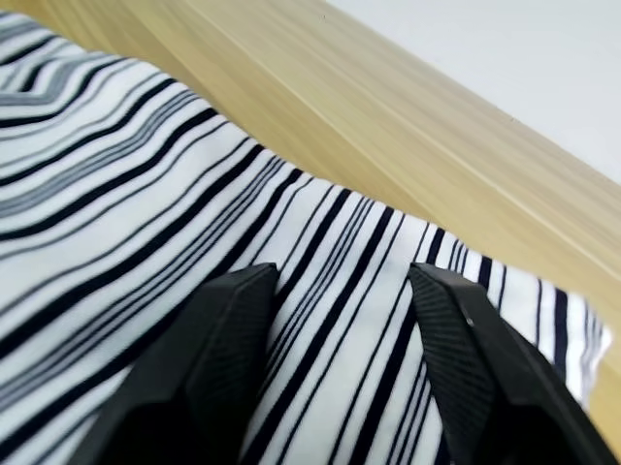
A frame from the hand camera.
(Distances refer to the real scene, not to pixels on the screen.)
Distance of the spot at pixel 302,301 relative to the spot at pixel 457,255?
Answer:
68 mm
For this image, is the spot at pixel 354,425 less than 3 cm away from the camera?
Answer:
no
